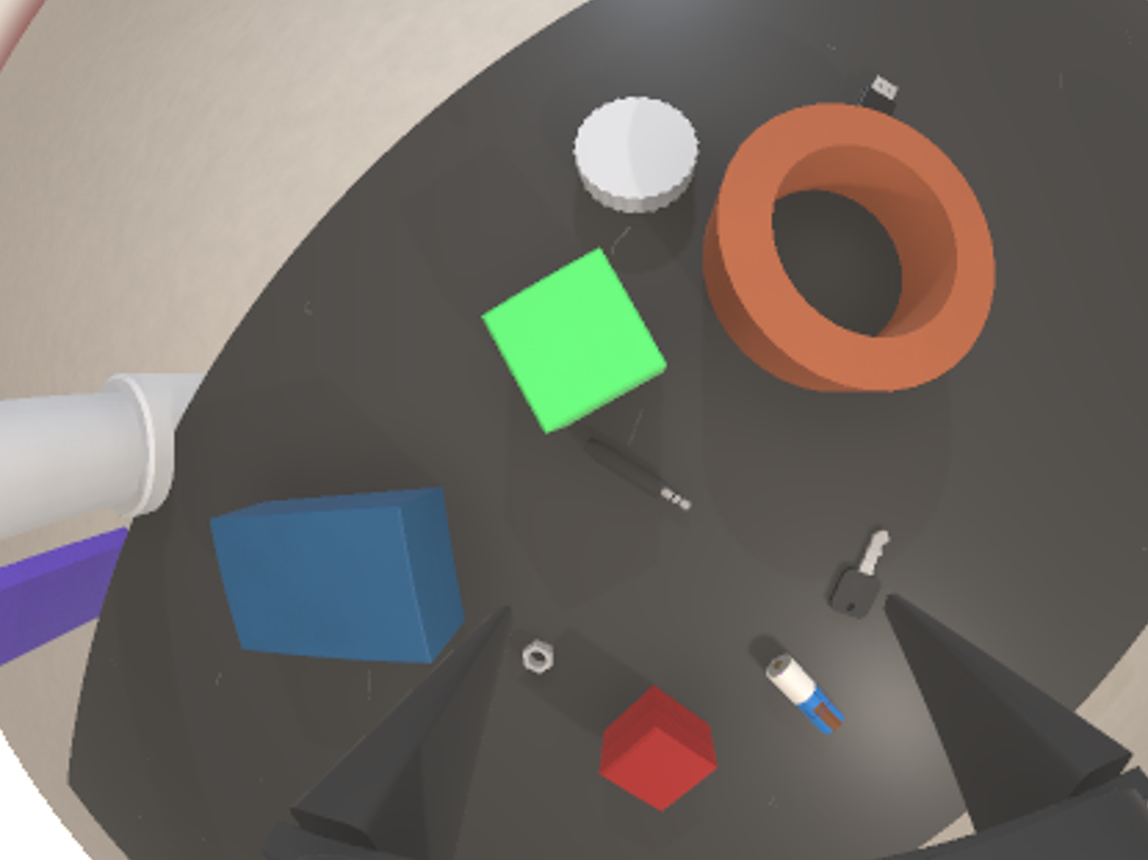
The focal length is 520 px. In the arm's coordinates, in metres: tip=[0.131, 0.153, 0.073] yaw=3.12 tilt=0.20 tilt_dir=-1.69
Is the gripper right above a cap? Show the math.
Cap: pixel (637, 153)
Spot straight below the gripper: (674, 506)
Error right in the picture ≈ -0.012 m
Error up in the picture ≈ 0.151 m
Picture right, in the arm's axes = (cos(yaw), sin(yaw)) = (cos(3.12), sin(3.12)) = (-1.000, 0.022)
Picture up, in the arm's axes = (-sin(yaw), cos(yaw)) = (-0.022, -1.000)
Move = error right × picture right + error up × picture up = -0.012 × (-1.000, 0.022) + 0.151 × (-0.022, -1.000) = (0.009, -0.151) m
Goal = tip + move = (0.131, 0.153) + (0.009, -0.151) = (0.140, 0.002) m
Length of the move = √(0.009² + (-0.151)²) = 0.151 m
Lined up (within 0.02 m)? 0.151 ≥ 0.02, so no
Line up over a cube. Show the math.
Cube: pixel (574, 341)
Spot straight below the gripper: (674, 506)
Error right in the picture ≈ -0.034 m
Error up in the picture ≈ 0.066 m
Picture right, in the arm's axes = (cos(yaw), sin(yaw)) = (cos(3.12), sin(3.12)) = (-1.000, 0.022)
Picture up, in the arm's axes = (-sin(yaw), cos(yaw)) = (-0.022, -1.000)
Move = error right × picture right + error up × picture up = -0.034 × (-1.000, 0.022) + 0.066 × (-0.022, -1.000) = (0.033, -0.067) m
Goal = tip + move = (0.131, 0.153) + (0.033, -0.067) = (0.164, 0.086) m
Length of the move = √(0.033² + (-0.067)²) = 0.075 m
Lined up already (within 0.02 m)? 0.075 ≥ 0.02, so no
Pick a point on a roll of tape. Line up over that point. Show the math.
Roll of tape: pixel (903, 206)
Spot straight below the gripper: (674, 506)
Error right in the picture ≈ 0.100 m
Error up in the picture ≈ 0.131 m
Picture right, in the arm's axes = (cos(yaw), sin(yaw)) = (cos(3.12), sin(3.12)) = (-1.000, 0.022)
Picture up, in the arm's axes = (-sin(yaw), cos(yaw)) = (-0.022, -1.000)
Move = error right × picture right + error up × picture up = 0.100 × (-1.000, 0.022) + 0.131 × (-0.022, -1.000) = (-0.103, -0.129) m
Goal = tip + move = (0.131, 0.153) + (-0.103, -0.129) = (0.028, 0.024) m
Length of the move = √((-0.103)² + (-0.129)²) = 0.165 m
Lined up already (within 0.02 m)? 0.165 ≥ 0.02, so no
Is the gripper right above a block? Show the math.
Block: pixel (656, 750)
Spot straight below the gripper: (674, 506)
Error right in the picture ≈ -0.010 m
Error up in the picture ≈ -0.100 m
Picture right, in the arm's axes = (cos(yaw), sin(yaw)) = (cos(3.12), sin(3.12)) = (-1.000, 0.022)
Picture up, in the arm's axes = (-sin(yaw), cos(yaw)) = (-0.022, -1.000)
Move = error right × picture right + error up × picture up = -0.010 × (-1.000, 0.022) + (-0.100) × (-0.022, -1.000) = (0.012, 0.100) m
Goal = tip + move = (0.131, 0.153) + (0.012, 0.100) = (0.143, 0.253) m
Length of the move = √(0.012² + 0.100²) = 0.101 m
Lined up (within 0.02 m)? 0.101 ≥ 0.02, so no
